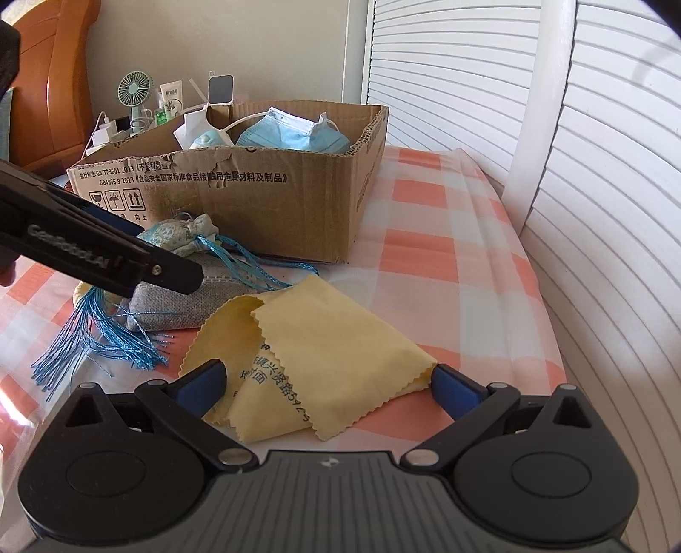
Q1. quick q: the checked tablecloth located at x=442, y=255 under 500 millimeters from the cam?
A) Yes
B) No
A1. A)

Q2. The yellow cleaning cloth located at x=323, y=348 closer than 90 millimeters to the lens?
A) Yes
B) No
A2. B)

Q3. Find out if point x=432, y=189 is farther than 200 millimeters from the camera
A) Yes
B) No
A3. A)

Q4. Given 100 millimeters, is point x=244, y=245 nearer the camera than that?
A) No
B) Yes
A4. A)

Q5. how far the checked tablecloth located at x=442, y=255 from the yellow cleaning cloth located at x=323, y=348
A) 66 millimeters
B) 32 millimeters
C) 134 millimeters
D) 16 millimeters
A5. C)

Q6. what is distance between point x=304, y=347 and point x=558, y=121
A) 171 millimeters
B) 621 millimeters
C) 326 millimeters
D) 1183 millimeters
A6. C)

